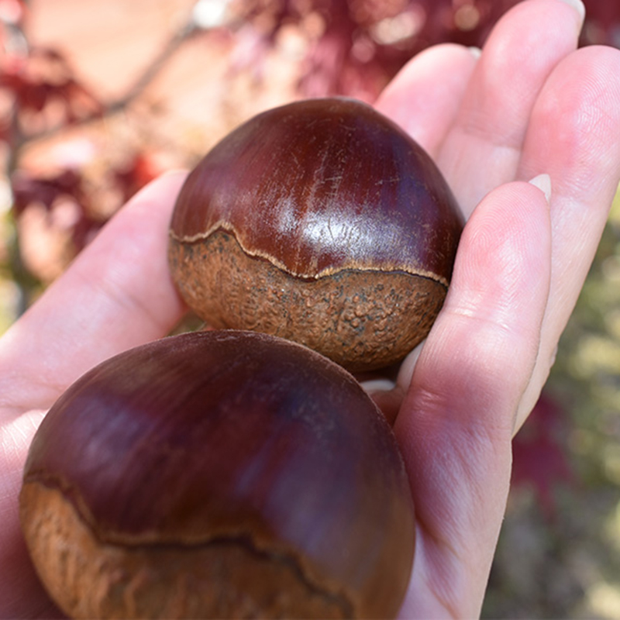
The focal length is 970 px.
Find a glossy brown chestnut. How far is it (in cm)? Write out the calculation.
Location: (318, 233)
Opposite edges: (178, 201), (452, 261)
Size in pixels = sqrt((452 - 178)^2 + (261 - 201)^2) = 280 px
True size: about 4.0 cm
Depth = focal length * true size / size in pixels = 970 * 4.0 / 280 = 13.9 cm
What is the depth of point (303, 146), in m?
0.137
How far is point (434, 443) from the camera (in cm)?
12.8
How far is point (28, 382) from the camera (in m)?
0.157
